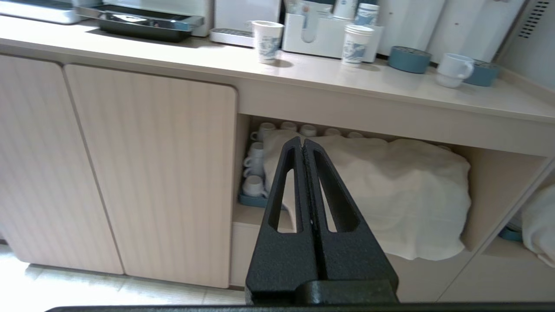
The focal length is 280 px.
Check if point (172, 281) is closer to camera than point (405, 196).
nope
how far apart point (416, 191) and point (172, 281)
A rough figure will do.
949 mm
Quick one: depth of point (416, 191)? A rough figure will do.
902 mm
Tell me which of point (379, 86) and point (507, 244) sits nearer to the lens.
point (379, 86)
distance from camera to point (370, 146)? A rough figure will do.
997 mm
How far off is point (179, 234) from whoever took this picture? A rough figure will do.
937 mm
